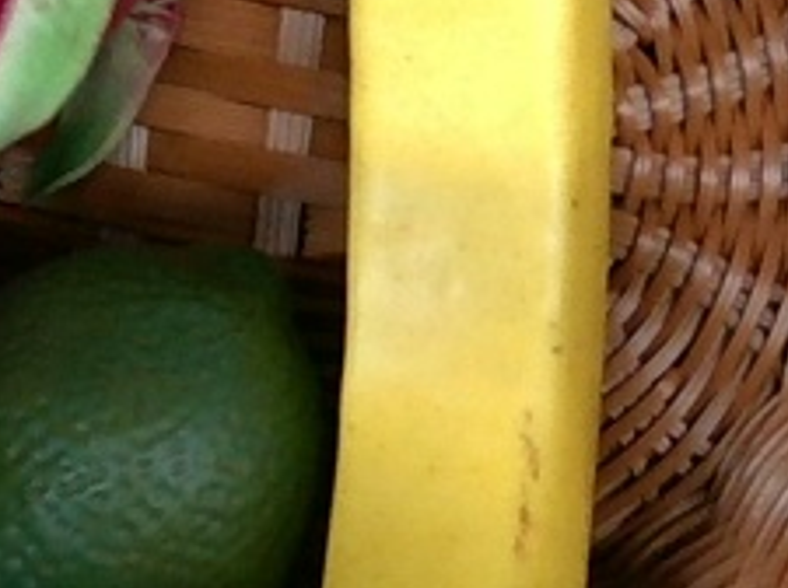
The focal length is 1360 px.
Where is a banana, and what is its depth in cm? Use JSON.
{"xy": [467, 187], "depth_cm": 18.6}
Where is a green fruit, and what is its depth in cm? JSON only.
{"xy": [54, 502], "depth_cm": 17.5}
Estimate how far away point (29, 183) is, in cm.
22.8
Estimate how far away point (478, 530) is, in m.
0.177
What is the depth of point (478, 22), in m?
0.185
